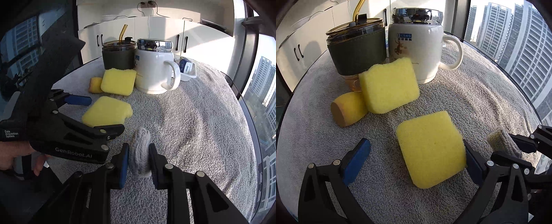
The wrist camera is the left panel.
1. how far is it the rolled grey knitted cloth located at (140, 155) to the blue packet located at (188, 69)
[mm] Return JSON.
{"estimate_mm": 325}
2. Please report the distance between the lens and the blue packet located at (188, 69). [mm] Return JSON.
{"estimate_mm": 294}
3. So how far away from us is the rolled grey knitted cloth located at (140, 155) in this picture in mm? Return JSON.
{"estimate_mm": 100}
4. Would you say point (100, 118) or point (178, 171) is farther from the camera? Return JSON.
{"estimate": "point (100, 118)"}
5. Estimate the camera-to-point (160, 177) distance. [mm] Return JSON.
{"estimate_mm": 68}
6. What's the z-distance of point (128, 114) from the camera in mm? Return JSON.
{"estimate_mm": 177}
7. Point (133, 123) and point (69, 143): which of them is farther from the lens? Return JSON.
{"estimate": "point (133, 123)"}
